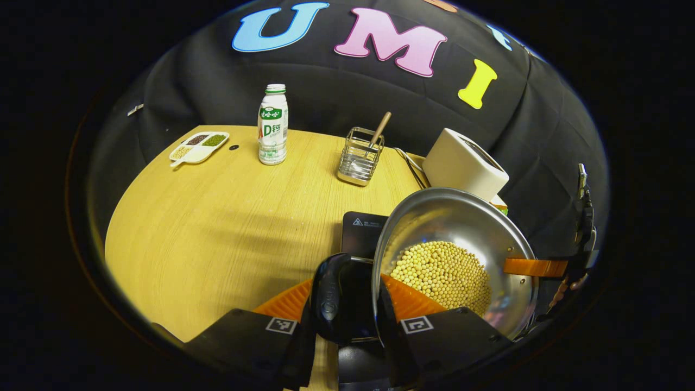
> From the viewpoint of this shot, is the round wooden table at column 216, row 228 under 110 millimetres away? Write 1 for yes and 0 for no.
0
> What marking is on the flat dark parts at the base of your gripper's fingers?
Black and white square markers
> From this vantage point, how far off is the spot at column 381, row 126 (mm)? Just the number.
358
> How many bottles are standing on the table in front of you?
There is one bottle.
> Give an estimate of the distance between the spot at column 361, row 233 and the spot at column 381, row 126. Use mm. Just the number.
285
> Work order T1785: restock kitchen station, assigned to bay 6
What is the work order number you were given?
T1785
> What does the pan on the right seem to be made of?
It seems to be made of shiny metal.
